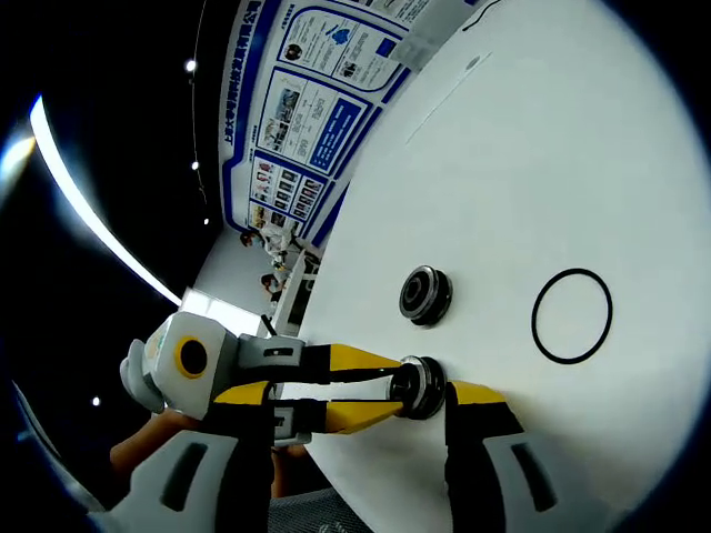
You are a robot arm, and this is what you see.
Operator: Find the distance between the point at 548,363 and the camera. (Unit: m) Format: JSON
Robot: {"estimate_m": 0.07}
Operator: Depth check: is the point at 261,117 in front of the point at 330,366 from the camera's point of view? Format: JSON
Robot: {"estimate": false}
Operator: How much is the distance from the point at 438,443 to the point at 251,176? (Unit: m) Format: JSON
Robot: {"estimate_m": 3.57}
Operator: How far is the point at 330,366 from the point at 261,117? (Unit: m) Format: JSON
Robot: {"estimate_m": 2.84}
Operator: Let me know the depth of the point at 246,141. (Unit: m) Format: JSON
Robot: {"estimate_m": 2.35}
Operator: need distance the point at 320,93 to the point at 548,363
(Unit: m) Format: JSON
Robot: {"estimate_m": 2.49}
Operator: The point at 438,443 is less than 0.08 meters from camera, true? Format: JSON
Robot: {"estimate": false}
